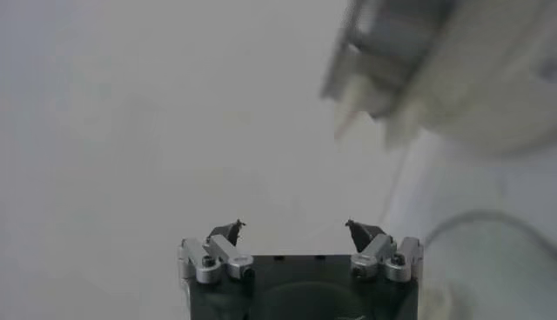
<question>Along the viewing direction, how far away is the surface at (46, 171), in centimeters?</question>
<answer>64 cm.</answer>
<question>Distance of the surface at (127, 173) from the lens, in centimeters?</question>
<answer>I'd estimate 64 cm.</answer>
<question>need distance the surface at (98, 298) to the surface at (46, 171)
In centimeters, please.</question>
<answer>It comes to 31 cm.</answer>
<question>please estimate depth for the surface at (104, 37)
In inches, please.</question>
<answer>I'd say 25 in.</answer>
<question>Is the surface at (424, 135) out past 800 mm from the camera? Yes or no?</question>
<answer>no</answer>
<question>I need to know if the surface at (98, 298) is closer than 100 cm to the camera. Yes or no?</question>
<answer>yes</answer>
